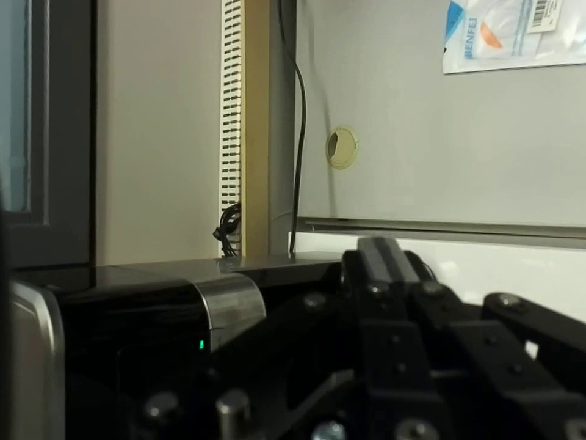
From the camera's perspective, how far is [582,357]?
103mm

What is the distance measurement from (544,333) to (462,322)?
0.02 metres

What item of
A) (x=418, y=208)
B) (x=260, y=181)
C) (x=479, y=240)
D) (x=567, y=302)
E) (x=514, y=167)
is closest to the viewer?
(x=567, y=302)

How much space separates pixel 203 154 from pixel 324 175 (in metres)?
0.20

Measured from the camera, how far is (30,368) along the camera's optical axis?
0.793 feet

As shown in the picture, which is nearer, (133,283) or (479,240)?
(133,283)

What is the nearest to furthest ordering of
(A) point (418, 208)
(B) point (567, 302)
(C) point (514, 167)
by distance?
(B) point (567, 302) < (C) point (514, 167) < (A) point (418, 208)

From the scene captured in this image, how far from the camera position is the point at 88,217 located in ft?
2.00

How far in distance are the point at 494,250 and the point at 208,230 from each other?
45.4 centimetres

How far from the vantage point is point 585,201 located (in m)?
0.48

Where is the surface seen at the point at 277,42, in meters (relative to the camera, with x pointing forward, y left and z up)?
(0.786, 0.027, 0.311)

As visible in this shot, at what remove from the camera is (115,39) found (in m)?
0.65

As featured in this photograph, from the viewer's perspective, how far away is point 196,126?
2.376 ft

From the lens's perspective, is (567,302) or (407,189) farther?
(407,189)

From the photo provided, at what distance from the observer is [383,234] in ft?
2.05

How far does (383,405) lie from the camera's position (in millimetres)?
78

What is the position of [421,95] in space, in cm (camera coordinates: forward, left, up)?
(62.9, -18.1, 17.6)

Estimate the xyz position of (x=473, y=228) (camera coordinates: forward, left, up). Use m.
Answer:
(0.572, -0.231, -0.011)

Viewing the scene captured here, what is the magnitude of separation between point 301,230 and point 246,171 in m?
0.16

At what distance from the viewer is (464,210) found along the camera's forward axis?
1.906ft

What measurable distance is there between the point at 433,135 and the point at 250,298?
0.42m

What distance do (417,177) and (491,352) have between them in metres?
0.56

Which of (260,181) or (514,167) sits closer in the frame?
(514,167)
